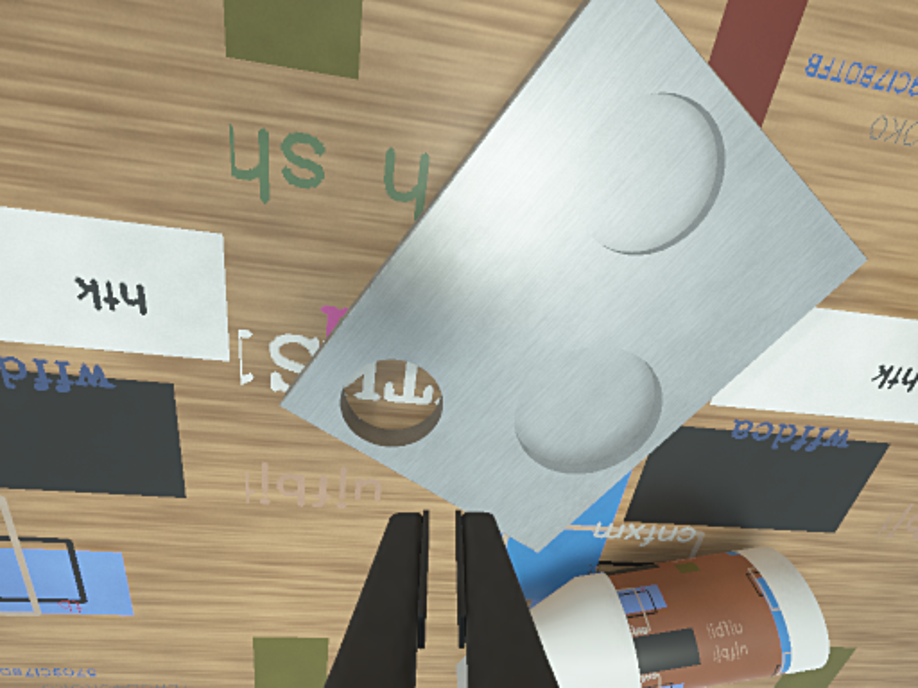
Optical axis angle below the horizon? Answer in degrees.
65°
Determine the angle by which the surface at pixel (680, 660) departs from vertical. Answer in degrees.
64°
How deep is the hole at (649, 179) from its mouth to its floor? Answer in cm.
0.4 cm
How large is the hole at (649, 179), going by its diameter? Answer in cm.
4.5 cm
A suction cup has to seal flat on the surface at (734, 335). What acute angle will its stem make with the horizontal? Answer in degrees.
90°
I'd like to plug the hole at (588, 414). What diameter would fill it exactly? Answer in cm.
5.5 cm
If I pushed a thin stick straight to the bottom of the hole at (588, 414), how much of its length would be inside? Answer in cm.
0.6 cm
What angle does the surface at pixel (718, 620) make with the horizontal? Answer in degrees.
54°
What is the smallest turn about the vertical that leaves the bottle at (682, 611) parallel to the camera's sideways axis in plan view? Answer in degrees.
8°
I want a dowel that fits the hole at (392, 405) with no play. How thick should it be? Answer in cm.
3.5 cm
